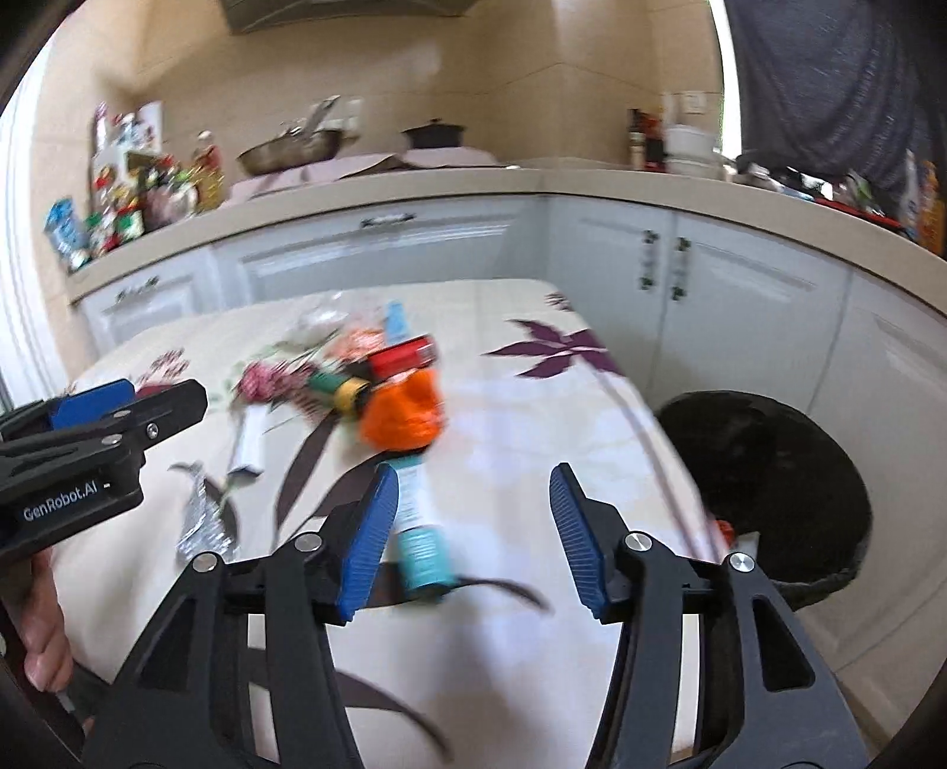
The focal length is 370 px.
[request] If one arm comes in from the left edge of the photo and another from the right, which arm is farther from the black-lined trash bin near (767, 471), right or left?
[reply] left
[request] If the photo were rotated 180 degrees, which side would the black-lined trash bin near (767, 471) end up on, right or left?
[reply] left
